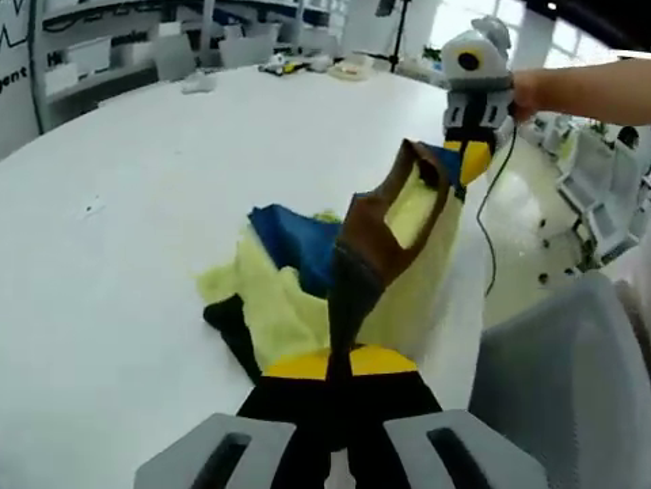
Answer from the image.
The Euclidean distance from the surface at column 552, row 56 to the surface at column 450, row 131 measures 6241 millimeters.
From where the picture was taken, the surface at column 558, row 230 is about 2036 millimeters away.
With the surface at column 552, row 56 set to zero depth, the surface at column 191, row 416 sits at -3117 millimeters.
